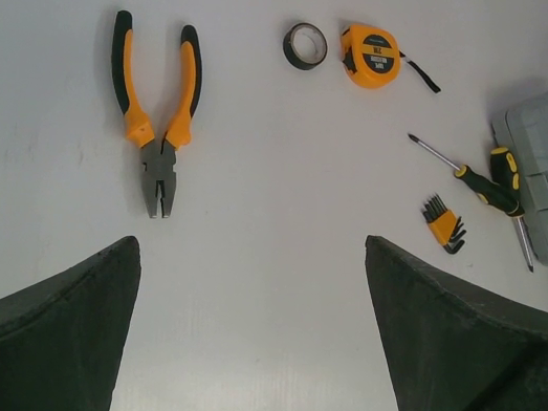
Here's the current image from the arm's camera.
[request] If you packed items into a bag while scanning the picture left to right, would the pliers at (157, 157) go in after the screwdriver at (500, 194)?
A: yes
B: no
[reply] B: no
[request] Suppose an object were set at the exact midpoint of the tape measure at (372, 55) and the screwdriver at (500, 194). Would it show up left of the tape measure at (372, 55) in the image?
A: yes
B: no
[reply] B: no
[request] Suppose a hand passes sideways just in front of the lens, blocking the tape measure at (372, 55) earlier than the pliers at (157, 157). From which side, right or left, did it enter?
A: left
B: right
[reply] B: right
